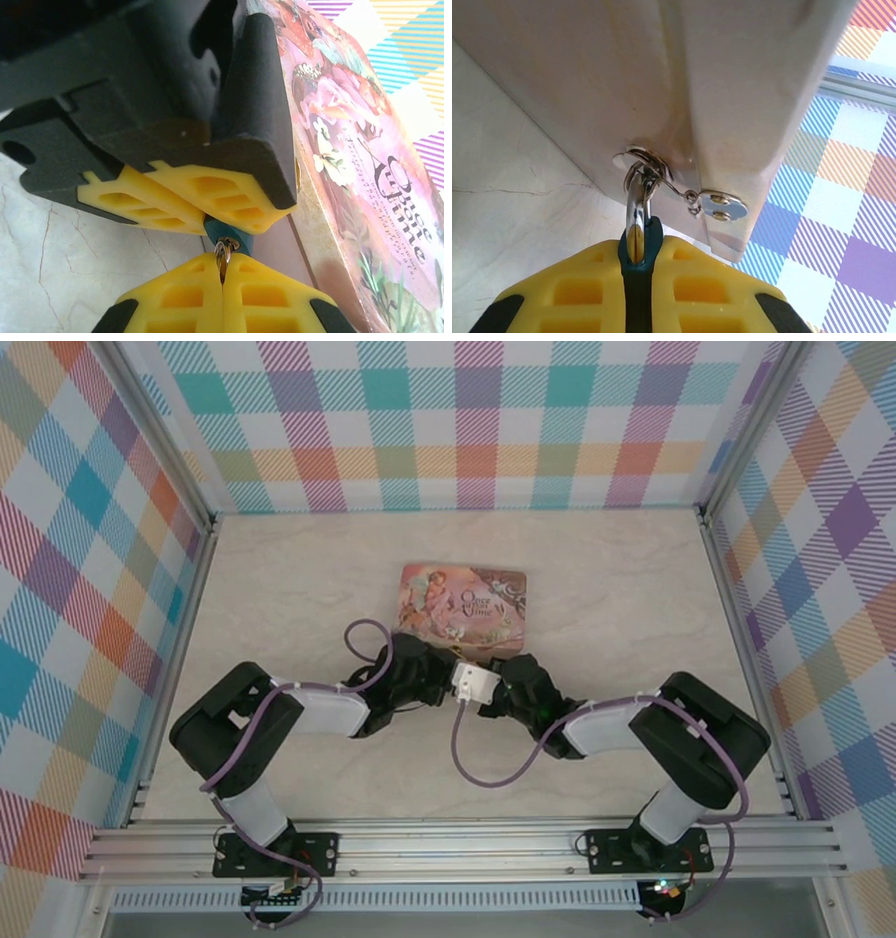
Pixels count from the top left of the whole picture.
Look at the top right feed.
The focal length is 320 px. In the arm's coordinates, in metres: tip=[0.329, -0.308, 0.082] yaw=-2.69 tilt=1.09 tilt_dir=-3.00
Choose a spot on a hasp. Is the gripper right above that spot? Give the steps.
Hasp: pixel (644, 160)
Where the gripper would land: (488, 182)
Error right in the image: about 0.015 m
Error up in the image: about 0.024 m
Image right, in the arm's axes = (cos(yaw), sin(yaw)) = (cos(-2.69), sin(-2.69)) = (-0.900, -0.436)
Image up, in the arm's axes = (-sin(yaw), cos(yaw)) = (0.436, -0.900)
Move = error right * image right + error up * image up = 0.015 * (-0.900, -0.436) + 0.024 * (0.436, -0.900) = (-0.003, -0.028) m
New position = tip + move = (0.329, -0.308) + (-0.003, -0.028) = (0.326, -0.336) m
Distance to move = sqrt((-0.003)^2 + (-0.028)^2) = 0.028 m
Lined up (within 0.02 m)? 0.028 >= 0.02, so no
